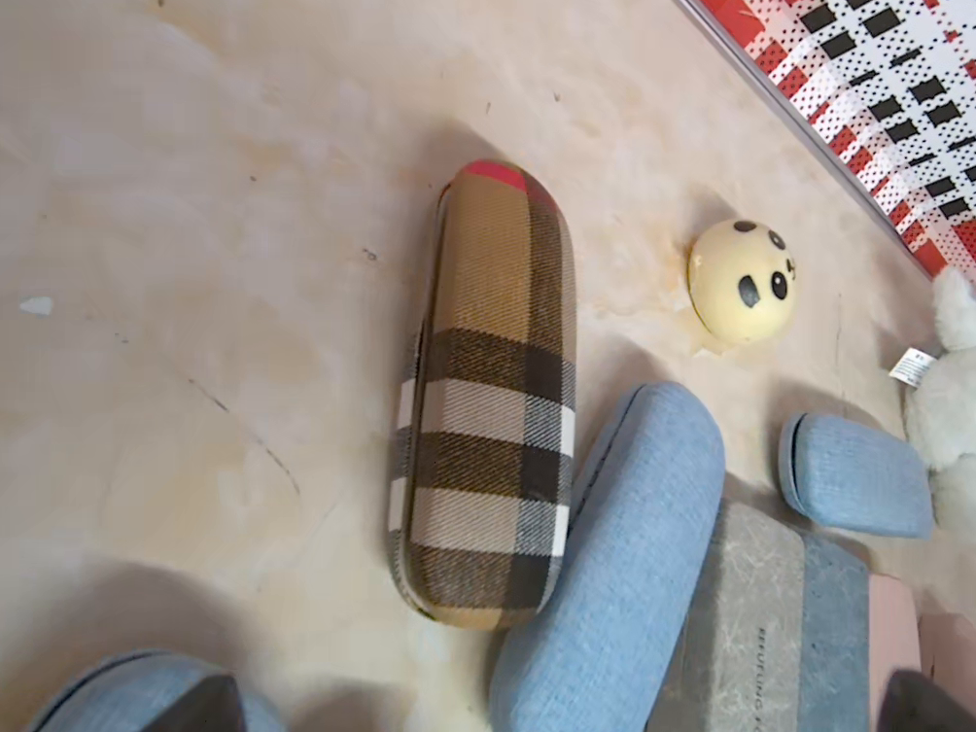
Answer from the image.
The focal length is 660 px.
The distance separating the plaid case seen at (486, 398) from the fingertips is 127 mm.
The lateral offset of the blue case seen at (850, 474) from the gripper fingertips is 169 mm to the right.
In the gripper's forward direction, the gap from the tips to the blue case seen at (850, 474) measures 241 mm.
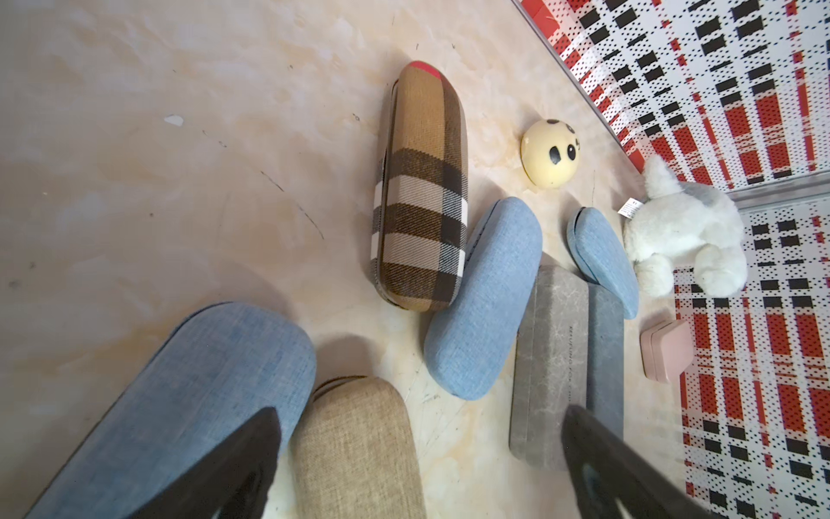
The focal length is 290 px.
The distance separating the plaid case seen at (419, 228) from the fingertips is 99 mm.
